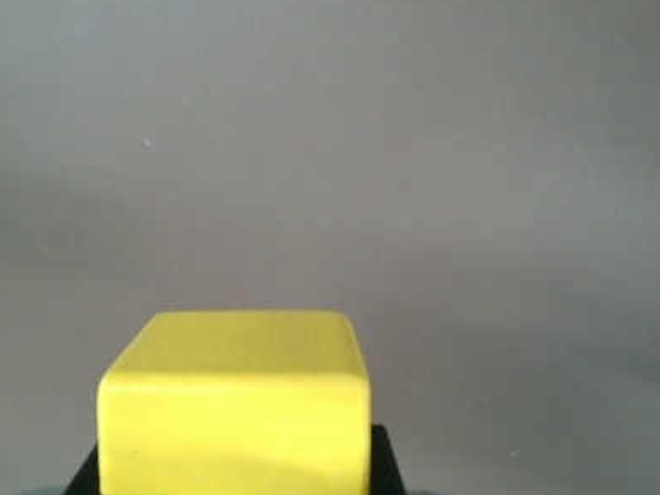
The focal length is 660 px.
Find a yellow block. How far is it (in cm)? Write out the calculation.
Pixel: (235, 413)
Edge pixels: (100, 468), (367, 466)
Size in pixels = sqrt((367 - 100)**2 + (468 - 466)**2) = 267 px
True size ~ 5.1 cm
Depth = focal length * true size / size in pixels = 660 * 5.1 / 267 = 12.6 cm
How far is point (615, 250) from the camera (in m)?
0.377
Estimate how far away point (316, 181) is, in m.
0.386
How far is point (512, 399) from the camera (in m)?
0.398
